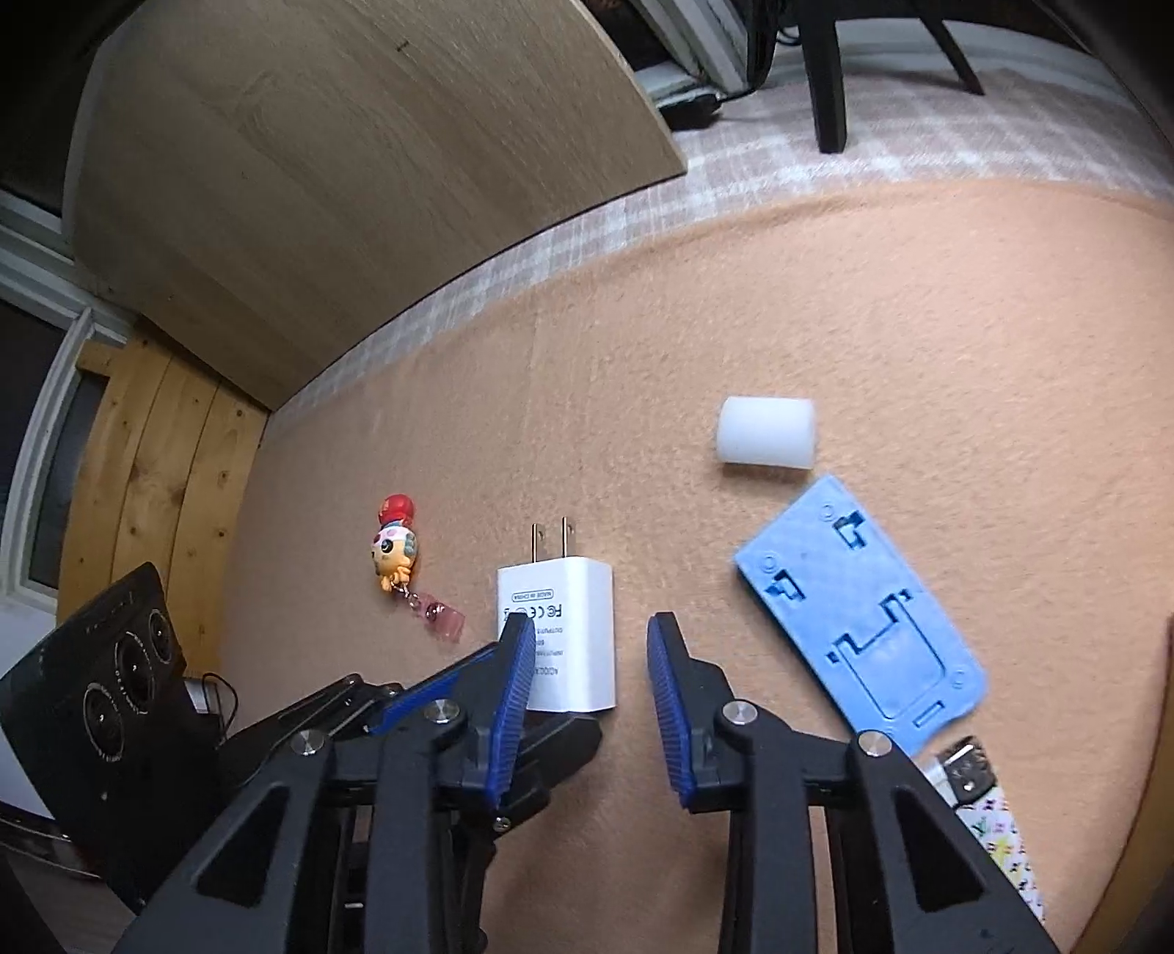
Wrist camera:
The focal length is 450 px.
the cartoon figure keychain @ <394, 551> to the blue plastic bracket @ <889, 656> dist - 20.0 centimeters
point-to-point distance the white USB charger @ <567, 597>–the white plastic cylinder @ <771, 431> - 7.6 centimeters
